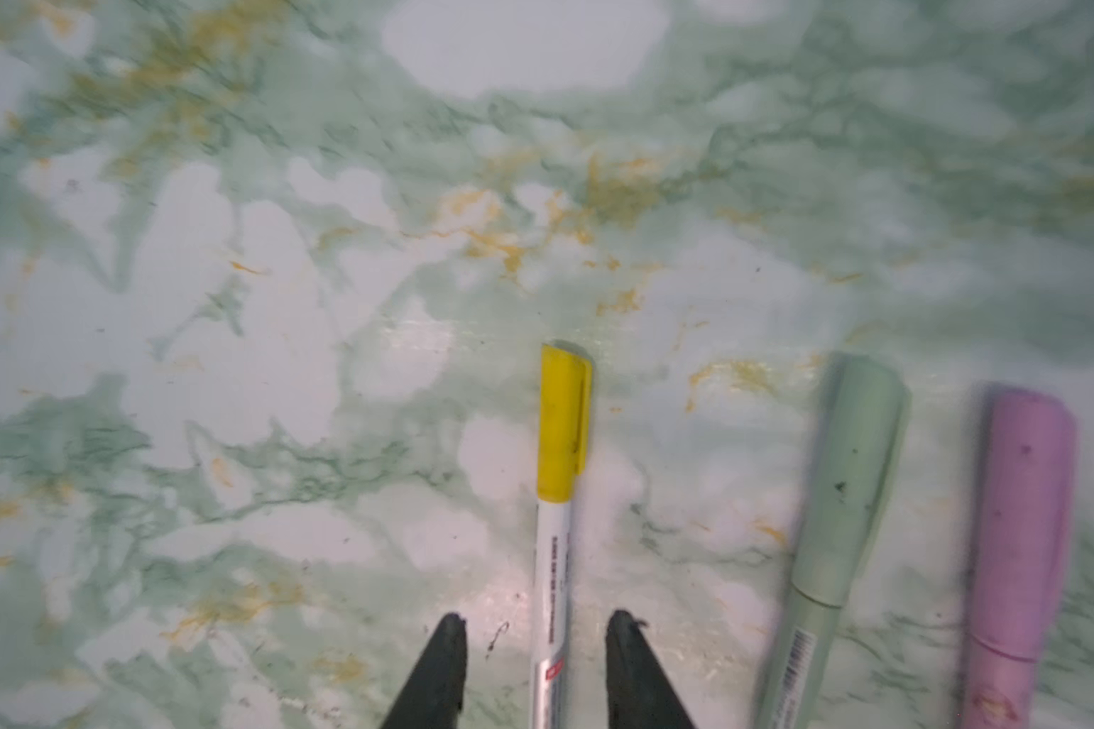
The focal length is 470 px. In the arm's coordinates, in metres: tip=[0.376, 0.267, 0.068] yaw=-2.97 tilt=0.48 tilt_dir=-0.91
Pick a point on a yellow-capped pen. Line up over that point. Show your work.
Yellow-capped pen: at (555, 542)
Going straight down, the gripper lands at: (561, 542)
Gap right in the picture ~ -0.002 m
Gap up in the picture ~ -0.001 m
Picture right, in the arm's axes = (cos(yaw), sin(yaw)) = (cos(-2.97), sin(-2.97)) = (-0.985, -0.171)
Picture up, in the arm's axes = (-sin(yaw), cos(yaw)) = (0.171, -0.985)
Move = gap right * picture right + gap up * picture up = -0.002 * (-0.985, -0.171) + (-0.001) * (0.171, -0.985) = (0.002, 0.001) m
Goal = tip + move = (0.376, 0.267) + (0.002, 0.001) = (0.378, 0.268) m
Distance to move = sqrt(0.002**2 + 0.001**2) = 0.002 m
Lined up before moving (within 0.02 m)? 0.002 < 0.02, so yes
